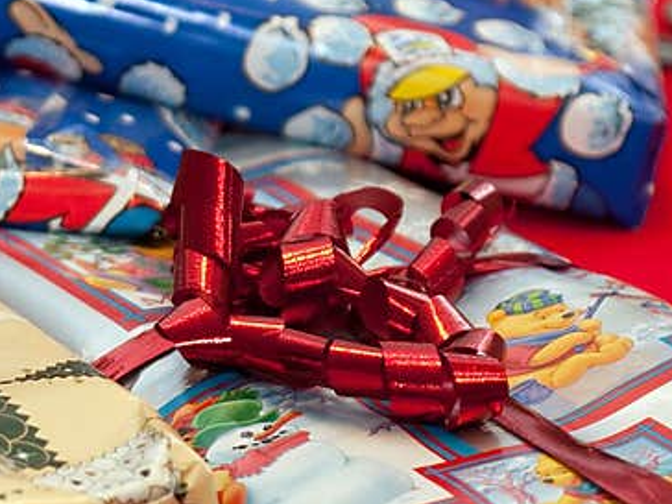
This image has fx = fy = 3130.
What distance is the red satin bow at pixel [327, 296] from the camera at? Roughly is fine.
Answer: 0.71 meters.
